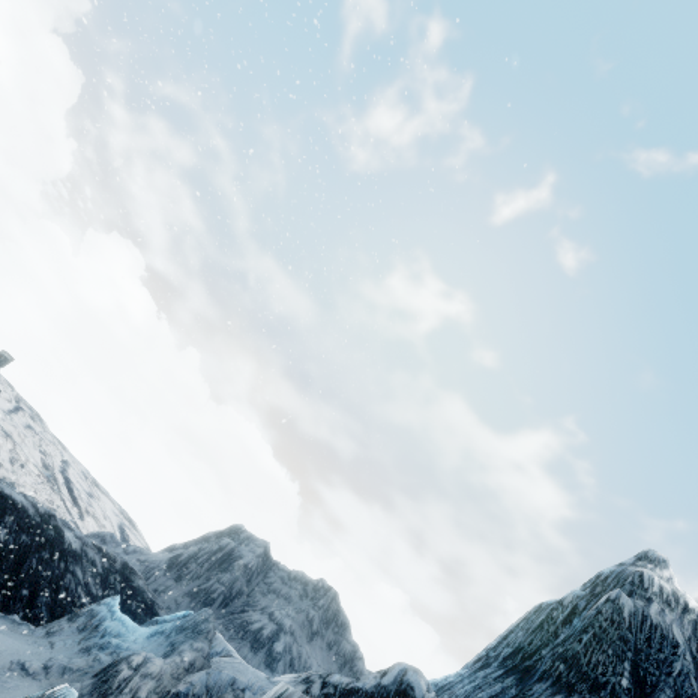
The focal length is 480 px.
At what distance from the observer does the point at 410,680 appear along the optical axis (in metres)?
13.9

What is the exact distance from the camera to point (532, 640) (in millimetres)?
19651

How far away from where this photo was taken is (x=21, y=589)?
1616 centimetres

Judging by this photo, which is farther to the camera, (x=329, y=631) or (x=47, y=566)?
(x=329, y=631)

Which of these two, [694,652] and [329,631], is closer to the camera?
[694,652]

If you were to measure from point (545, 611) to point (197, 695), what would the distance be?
15.7 meters

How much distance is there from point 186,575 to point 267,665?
31.1 ft

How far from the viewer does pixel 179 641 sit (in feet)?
43.8

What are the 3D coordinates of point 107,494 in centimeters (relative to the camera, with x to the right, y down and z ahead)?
(-3441, 2080, 6339)

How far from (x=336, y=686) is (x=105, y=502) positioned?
188 feet

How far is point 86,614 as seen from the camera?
13.4 meters

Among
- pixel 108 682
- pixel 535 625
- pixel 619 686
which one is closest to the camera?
pixel 108 682

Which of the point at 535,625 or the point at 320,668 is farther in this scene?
the point at 320,668

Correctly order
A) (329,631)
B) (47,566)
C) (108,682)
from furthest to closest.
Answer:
(329,631) → (47,566) → (108,682)

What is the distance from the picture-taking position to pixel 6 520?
16.5 meters

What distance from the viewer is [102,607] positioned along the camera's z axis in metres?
13.7

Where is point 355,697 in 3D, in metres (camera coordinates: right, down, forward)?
(0.09, 9.66, 12.77)

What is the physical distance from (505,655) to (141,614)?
17555 millimetres

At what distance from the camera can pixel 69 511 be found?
39.8 metres

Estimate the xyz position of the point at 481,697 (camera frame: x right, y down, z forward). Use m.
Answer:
(4.60, 12.55, 17.05)

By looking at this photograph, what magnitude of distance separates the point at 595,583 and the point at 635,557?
2424 millimetres

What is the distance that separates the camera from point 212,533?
4101 cm

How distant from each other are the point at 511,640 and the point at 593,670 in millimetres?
3932
